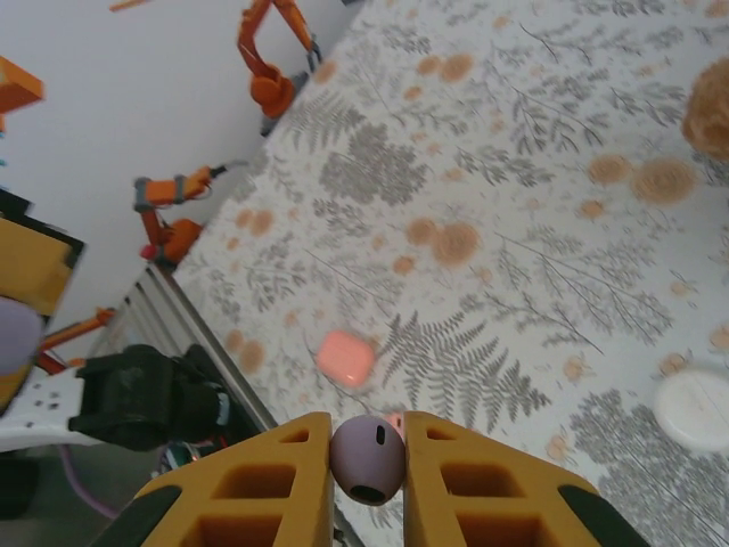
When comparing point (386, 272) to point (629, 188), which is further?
point (386, 272)

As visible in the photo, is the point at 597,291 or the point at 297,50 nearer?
the point at 597,291

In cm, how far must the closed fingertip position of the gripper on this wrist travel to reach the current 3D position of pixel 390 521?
32.4

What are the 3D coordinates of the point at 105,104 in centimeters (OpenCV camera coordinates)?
(-33.7, -21.8, 57.6)

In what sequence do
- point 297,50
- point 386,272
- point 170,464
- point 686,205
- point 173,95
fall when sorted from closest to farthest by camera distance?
1. point 686,205
2. point 386,272
3. point 170,464
4. point 173,95
5. point 297,50

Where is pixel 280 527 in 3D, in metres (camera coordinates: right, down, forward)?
(-0.010, 0.031, 0.055)

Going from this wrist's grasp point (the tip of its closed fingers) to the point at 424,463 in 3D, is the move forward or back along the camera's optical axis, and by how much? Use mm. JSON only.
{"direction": "back", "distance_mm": 24}

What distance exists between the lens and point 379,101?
55.8 cm

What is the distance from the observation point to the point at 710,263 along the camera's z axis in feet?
1.021

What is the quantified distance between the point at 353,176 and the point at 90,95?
0.352 m

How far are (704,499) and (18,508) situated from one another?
2.713 feet

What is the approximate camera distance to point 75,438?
39.0 cm

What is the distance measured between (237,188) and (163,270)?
0.181 metres

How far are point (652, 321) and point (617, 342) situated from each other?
27 mm

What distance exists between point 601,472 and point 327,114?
511mm

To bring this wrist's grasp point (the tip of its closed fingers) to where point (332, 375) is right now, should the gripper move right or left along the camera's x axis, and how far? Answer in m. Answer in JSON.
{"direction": "left", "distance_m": 0.033}

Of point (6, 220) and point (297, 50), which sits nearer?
point (6, 220)

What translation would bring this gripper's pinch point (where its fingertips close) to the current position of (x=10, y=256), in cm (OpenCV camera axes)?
(-10.7, -3.9, 3.9)

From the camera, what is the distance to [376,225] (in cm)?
48.9

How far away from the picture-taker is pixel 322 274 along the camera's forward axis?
1.661 ft

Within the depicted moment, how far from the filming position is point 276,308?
1.727 feet

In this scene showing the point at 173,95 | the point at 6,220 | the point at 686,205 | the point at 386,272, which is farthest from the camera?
the point at 173,95

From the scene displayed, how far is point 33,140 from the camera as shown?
1.794ft

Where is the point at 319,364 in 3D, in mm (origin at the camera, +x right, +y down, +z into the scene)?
(-45, 90, 442)

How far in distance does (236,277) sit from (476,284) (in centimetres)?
32.7

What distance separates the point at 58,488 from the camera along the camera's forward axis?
0.633m

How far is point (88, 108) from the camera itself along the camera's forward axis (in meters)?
0.567
